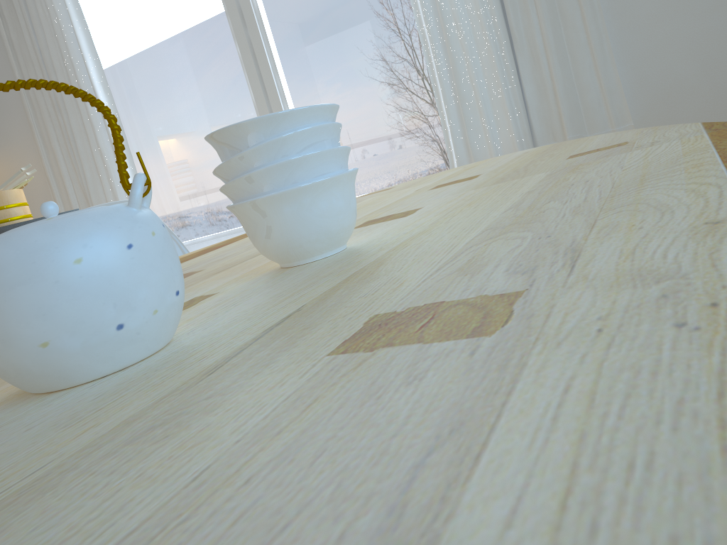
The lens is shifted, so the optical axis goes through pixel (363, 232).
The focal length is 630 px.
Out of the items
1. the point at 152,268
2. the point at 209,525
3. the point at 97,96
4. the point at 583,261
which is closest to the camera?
the point at 209,525

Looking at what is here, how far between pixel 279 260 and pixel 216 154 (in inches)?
121

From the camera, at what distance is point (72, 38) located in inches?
145

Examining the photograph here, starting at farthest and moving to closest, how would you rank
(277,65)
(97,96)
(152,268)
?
(97,96) > (277,65) > (152,268)

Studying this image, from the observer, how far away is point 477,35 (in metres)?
2.64

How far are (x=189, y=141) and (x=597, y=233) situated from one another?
3502 mm

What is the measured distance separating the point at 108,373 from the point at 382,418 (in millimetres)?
259

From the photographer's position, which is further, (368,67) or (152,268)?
(368,67)

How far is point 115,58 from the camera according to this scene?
148 inches

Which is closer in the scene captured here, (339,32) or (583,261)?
(583,261)

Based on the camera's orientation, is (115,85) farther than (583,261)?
Yes

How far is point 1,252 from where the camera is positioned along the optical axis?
1.26 feet

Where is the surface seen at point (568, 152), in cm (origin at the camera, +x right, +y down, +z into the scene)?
(36, -14, 110)

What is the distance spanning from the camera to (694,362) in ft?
0.64

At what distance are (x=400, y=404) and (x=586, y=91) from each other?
254 centimetres

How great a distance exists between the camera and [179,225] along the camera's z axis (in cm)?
386

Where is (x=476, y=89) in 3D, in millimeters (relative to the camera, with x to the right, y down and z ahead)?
(479, -612, 2674)

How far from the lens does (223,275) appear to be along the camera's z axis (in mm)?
782

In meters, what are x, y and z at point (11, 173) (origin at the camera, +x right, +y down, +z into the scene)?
(-2.40, -0.40, 4.28)

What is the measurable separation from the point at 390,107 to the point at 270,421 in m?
2.92

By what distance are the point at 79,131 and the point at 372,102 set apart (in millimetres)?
1873

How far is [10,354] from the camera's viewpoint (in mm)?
388

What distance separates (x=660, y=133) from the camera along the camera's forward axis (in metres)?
0.95
